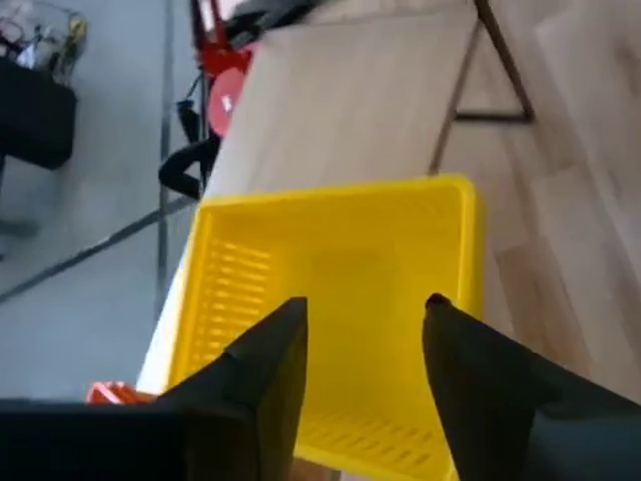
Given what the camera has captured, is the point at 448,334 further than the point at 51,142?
No

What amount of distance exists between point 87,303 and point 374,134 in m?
2.489

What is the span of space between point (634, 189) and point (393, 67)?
0.646ft

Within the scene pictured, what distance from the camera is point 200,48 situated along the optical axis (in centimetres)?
52.3

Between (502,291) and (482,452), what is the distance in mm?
296

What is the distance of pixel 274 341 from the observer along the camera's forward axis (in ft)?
0.256

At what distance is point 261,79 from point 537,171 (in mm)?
238

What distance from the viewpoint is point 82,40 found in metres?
3.307

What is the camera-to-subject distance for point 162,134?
7.617 ft

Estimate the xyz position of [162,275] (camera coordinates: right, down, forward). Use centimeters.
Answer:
(-73.2, 16.4, 201.7)

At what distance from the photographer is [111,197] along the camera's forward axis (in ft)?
8.172

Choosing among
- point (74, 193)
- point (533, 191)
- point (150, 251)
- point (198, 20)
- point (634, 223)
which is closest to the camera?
point (634, 223)

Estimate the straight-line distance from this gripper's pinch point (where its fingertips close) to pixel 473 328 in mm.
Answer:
31

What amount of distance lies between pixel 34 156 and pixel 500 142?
10.672 feet

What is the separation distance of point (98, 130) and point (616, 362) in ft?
10.144

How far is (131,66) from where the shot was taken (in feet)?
8.936

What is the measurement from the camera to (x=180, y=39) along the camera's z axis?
7.994 ft

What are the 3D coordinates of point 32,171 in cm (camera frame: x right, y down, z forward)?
(-212.8, -50.8, 322.8)

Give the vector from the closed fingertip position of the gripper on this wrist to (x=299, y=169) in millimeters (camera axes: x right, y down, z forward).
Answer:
(-27, -70, 194)

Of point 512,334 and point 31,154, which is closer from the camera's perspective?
point 512,334

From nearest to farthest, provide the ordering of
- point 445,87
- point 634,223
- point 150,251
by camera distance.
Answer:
1. point 445,87
2. point 634,223
3. point 150,251

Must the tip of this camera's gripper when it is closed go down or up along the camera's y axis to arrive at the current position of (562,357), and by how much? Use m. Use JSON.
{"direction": "down", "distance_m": 0.065}

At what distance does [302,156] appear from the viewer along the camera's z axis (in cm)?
30.4

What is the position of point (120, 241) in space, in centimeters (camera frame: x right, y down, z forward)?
(-105.6, 0.4, 230.9)

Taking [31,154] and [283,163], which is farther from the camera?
[31,154]

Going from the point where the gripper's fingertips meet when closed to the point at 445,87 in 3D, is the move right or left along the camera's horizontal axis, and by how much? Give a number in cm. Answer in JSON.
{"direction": "right", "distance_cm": 6.0}

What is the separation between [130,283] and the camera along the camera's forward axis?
2154mm
